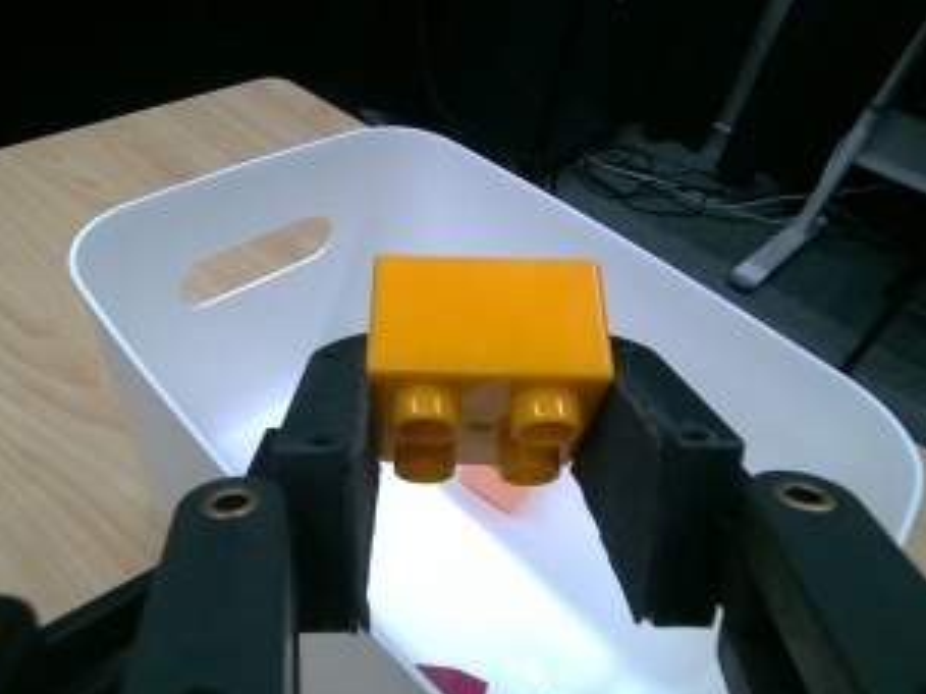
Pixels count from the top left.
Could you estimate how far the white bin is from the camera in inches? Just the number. 12.0
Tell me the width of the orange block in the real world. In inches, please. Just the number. 1.3
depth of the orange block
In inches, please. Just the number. 3.4
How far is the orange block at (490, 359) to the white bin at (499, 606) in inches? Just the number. 9.8
